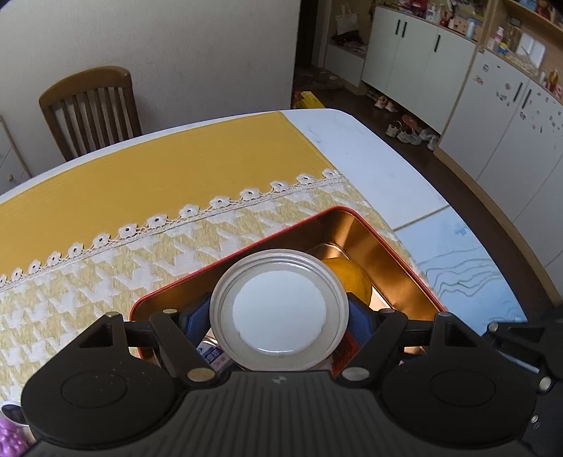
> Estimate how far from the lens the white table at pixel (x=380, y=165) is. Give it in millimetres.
352
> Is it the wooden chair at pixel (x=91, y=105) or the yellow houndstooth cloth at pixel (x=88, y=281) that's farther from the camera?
wooden chair
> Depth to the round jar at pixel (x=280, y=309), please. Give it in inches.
5
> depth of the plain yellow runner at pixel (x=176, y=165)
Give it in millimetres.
316
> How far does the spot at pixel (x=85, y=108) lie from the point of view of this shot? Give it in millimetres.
699
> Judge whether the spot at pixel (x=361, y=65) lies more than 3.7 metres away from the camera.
nope
